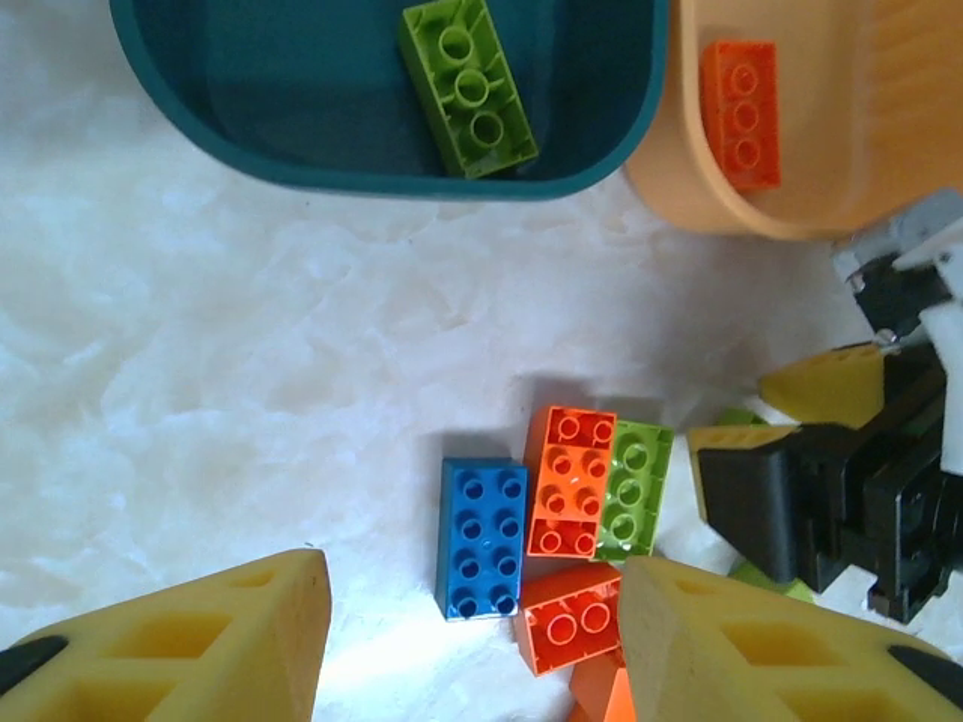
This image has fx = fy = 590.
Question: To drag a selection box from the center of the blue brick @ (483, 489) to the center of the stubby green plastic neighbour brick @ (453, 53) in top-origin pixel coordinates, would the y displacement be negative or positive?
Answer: Negative

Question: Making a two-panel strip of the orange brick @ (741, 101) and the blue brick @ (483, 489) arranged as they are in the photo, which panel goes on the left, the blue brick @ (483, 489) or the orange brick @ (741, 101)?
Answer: The blue brick

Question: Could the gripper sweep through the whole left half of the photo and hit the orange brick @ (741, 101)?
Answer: No

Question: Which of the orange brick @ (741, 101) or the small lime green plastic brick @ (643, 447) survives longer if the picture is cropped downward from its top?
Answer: The small lime green plastic brick

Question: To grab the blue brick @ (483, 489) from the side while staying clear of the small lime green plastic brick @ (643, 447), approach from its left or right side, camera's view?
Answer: Left

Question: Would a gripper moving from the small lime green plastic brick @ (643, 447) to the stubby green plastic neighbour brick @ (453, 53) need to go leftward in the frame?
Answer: Yes

